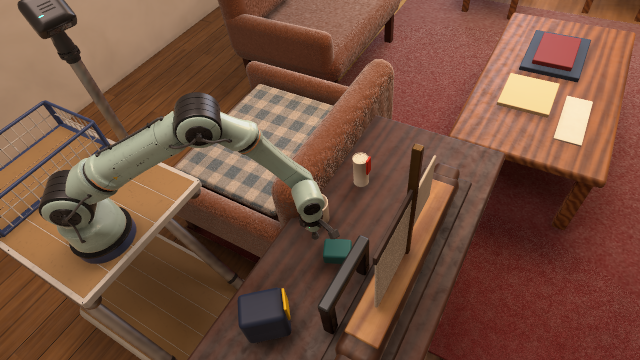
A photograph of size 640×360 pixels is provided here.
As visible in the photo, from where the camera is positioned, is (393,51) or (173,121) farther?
(393,51)

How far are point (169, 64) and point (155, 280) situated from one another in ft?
7.09

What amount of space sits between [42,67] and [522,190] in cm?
324.8

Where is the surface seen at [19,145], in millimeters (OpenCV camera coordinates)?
(-2136, -245, 2909)

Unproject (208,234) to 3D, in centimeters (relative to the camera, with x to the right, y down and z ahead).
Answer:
(-63.2, 30.9, 231.9)

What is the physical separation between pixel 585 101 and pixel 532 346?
1229 millimetres

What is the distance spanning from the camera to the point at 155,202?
1.25 meters

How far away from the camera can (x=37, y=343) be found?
202.2 cm

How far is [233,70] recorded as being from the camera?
3363 millimetres

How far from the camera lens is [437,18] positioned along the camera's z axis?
3533 mm

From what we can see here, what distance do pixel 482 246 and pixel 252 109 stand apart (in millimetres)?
1398

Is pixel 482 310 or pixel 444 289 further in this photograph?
pixel 482 310

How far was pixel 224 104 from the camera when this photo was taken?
10.132 ft

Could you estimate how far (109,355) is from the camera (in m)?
1.95

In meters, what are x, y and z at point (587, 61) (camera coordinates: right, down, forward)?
(1.491, -0.660, 2.280)

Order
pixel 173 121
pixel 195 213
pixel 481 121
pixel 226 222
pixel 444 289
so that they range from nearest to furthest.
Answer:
pixel 173 121 → pixel 444 289 → pixel 226 222 → pixel 195 213 → pixel 481 121

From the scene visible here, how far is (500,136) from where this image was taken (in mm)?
1983

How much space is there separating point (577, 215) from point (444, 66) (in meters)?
1.46

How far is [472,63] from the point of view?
3.08 meters

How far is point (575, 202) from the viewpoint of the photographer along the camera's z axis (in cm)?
195.2

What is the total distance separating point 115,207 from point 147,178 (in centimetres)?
20.0

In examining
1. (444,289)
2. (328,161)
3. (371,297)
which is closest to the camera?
(371,297)

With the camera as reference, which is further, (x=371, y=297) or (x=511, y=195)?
(x=511, y=195)
